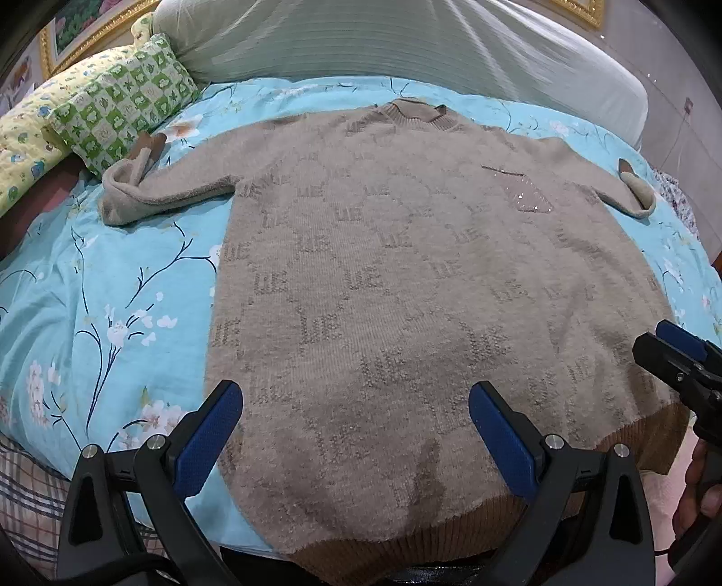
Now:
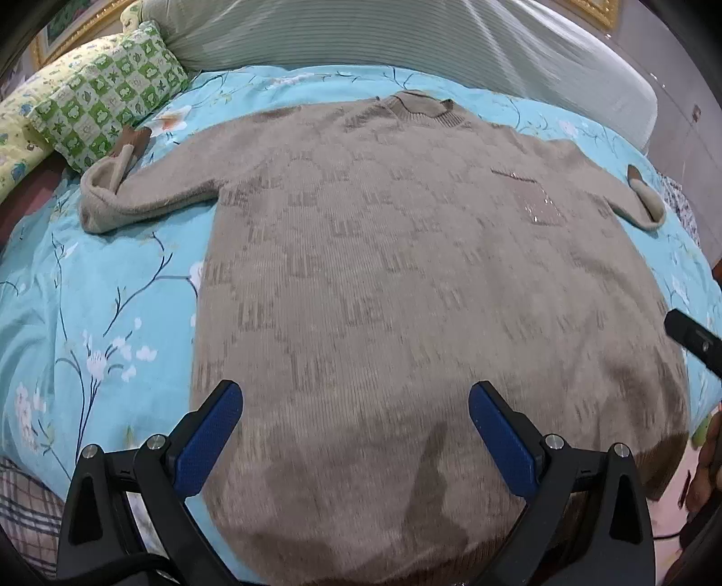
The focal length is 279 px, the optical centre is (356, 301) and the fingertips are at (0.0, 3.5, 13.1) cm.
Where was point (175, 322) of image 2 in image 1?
[195, 294]
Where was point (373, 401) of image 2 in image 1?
[373, 349]
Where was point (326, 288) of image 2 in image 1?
[332, 261]
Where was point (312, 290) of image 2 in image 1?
[320, 262]
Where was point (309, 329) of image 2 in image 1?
[317, 292]
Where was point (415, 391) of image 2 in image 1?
[411, 340]
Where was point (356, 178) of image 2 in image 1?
[357, 174]
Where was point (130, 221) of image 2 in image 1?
[152, 212]
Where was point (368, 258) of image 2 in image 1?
[368, 237]
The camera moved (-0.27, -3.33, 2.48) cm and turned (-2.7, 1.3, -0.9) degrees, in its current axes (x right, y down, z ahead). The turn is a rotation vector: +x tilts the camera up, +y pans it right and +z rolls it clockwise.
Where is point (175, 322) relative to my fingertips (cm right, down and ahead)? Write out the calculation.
In image 1: (195, 294)
Lens distortion: too large to triangulate
Estimated depth ≈ 17.3 cm
Right of the camera ≈ -13.2 cm
Down from the camera ≈ 1.6 cm
Offset = (right, down, depth) - fingertips = (-13.2, 1.6, 17.3) - (0.0, 3.5, 13.1) = (-13.2, -1.9, 4.2) cm
Is that point where the fingertips would close? no
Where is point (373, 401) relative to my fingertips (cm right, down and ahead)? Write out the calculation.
In image 1: (373, 349)
Lens distortion: small
Corrected for the turn = (373, 349) rotated by (2.7, -1.3, 0.9) degrees = (366, 336)
Parallax in y = 336 - 401 = -65 px
Pixels from centre = 336 - 301 = 35 px
Depth = (focal length × move down - pixels from centre × move ahead) / parallax = (279 × (-3.33) - 35 × 2.48) / (-65) = (-929.07 - 86.8) / (-65) = -1015.87 / (-65) = 15.6 cm
Right of the camera ≈ 1.0 cm
Down from the camera ≈ 5.9 cm
Offset = (right, down, depth) - fingertips = (1.0, 5.9, 15.6) - (0.0, 3.5, 13.1) = (1.0, 2.4, 2.5) cm
Is that point where the fingertips would close? no
